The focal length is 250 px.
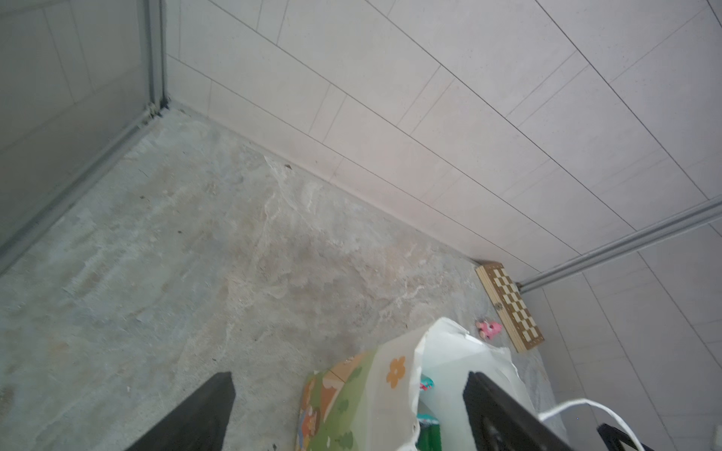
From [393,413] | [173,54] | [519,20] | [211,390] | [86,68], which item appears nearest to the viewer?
[211,390]

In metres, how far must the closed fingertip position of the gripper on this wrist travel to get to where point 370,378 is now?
0.17

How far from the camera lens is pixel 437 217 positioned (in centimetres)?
73.4

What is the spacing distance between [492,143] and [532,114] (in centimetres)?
8.2

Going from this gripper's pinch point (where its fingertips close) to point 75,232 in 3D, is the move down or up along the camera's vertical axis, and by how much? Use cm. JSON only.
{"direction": "up", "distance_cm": 6.1}

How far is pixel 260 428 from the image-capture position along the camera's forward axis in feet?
1.10

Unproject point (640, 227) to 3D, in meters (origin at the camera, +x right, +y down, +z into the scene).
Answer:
(0.797, -0.032, 0.686)

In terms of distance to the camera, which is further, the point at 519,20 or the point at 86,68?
the point at 519,20

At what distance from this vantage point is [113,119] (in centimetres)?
42.2

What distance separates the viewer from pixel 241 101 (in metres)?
0.54

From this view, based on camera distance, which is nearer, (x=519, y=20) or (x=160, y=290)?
(x=160, y=290)

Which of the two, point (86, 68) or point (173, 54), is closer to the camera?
point (86, 68)

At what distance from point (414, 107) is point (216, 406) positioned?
563 mm

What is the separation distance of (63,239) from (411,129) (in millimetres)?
602

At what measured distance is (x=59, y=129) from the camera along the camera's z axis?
343 millimetres

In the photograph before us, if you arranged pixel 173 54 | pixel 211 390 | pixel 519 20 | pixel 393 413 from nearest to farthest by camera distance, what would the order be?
pixel 211 390 < pixel 393 413 < pixel 519 20 < pixel 173 54

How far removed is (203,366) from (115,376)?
0.09 m

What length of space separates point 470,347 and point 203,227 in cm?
43.2

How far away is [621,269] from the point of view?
0.71 metres

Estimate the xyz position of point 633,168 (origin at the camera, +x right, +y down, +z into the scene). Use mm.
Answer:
(642, -151, 566)

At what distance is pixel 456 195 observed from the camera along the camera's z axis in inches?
26.44

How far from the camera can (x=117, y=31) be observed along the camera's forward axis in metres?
0.37

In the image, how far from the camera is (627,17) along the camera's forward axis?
15.37 inches

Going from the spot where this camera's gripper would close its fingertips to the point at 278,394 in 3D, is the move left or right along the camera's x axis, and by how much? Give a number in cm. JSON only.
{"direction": "left", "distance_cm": 10.2}

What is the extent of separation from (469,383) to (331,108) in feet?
1.80

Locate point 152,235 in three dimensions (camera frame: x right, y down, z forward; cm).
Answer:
(-30.0, -0.6, 38.4)

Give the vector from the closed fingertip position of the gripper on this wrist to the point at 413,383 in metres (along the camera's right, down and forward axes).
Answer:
(0.052, 0.057, 0.108)
